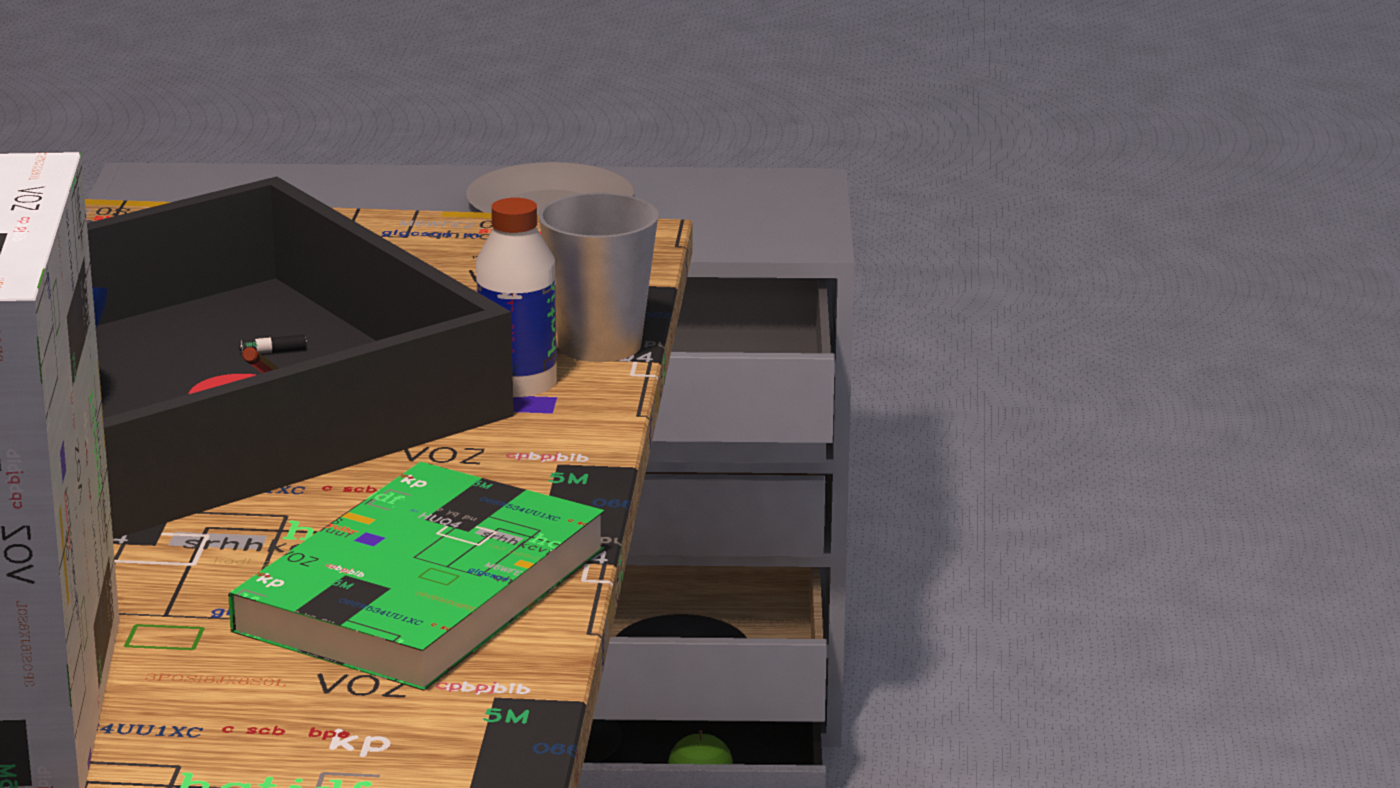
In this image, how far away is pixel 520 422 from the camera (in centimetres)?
209.9

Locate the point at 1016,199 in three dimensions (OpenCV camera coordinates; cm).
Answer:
(47.0, -28.9, 477.1)

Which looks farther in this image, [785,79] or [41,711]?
[785,79]

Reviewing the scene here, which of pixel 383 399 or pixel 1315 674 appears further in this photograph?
pixel 1315 674

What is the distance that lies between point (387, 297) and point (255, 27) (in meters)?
3.389

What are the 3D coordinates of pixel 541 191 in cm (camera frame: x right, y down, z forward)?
(-16.2, -20.7, 328.7)

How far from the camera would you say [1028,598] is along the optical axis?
143.88 inches

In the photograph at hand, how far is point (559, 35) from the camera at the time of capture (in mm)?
5446

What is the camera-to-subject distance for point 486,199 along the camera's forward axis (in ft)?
10.644

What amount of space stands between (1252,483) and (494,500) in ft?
7.014

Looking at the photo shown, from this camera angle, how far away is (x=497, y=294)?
210.6cm

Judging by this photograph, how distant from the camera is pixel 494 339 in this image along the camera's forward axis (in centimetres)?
207.5

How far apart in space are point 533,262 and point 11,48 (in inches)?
136.54

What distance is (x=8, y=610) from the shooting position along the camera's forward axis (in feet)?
5.326

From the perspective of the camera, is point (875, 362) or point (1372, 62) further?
point (1372, 62)

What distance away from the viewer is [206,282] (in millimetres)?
2273

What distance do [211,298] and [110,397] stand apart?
0.171m
